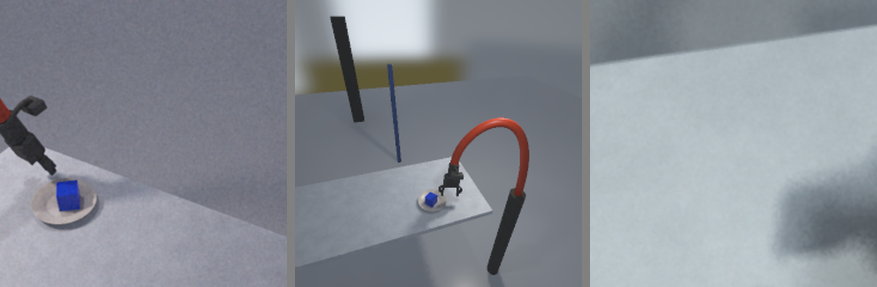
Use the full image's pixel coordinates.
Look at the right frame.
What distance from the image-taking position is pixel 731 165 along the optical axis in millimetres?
210

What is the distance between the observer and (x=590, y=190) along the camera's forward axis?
215 mm

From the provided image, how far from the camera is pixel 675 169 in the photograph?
212 mm

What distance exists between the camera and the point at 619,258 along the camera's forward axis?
8.19 inches
